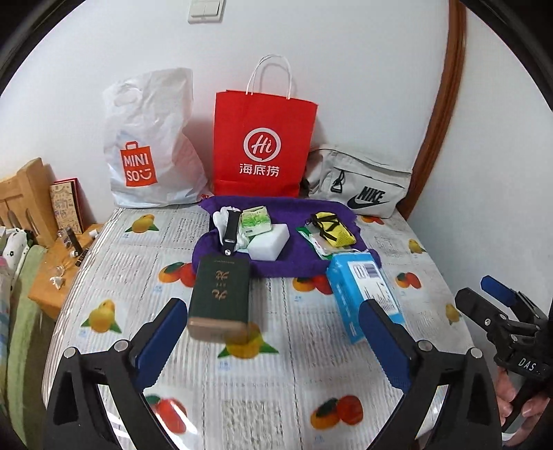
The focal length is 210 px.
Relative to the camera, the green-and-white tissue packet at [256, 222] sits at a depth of 396 millimetres.
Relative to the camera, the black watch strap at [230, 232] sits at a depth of 401 millimetres.
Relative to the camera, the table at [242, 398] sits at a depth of 221 millimetres.
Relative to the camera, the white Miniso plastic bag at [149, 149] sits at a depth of 340 millimetres.
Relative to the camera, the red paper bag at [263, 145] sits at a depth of 453 millimetres.
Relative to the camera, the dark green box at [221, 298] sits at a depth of 266 millimetres.
